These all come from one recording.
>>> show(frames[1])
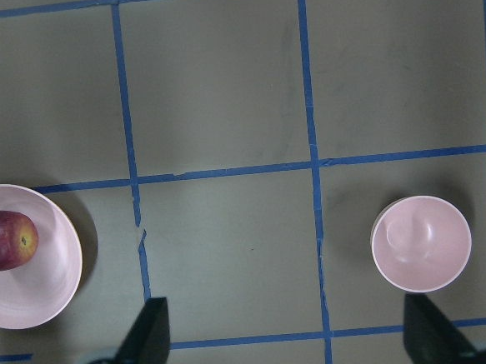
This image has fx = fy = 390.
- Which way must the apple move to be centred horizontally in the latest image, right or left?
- right
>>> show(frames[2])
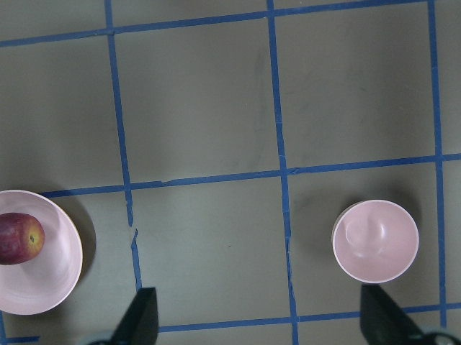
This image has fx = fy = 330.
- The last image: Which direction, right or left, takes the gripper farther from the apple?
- right
